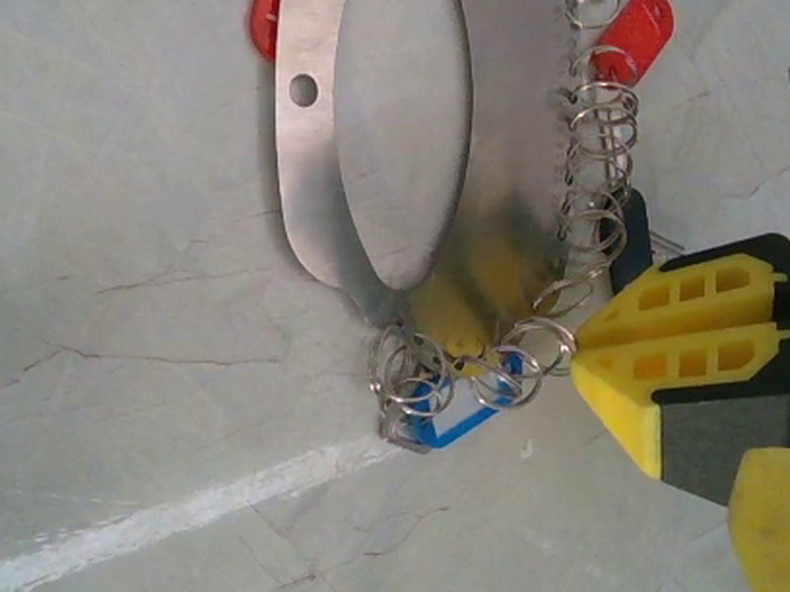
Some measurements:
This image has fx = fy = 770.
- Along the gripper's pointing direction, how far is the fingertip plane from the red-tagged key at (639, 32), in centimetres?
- 21 centimetres in the pointing direction.
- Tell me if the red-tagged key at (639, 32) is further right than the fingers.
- Yes
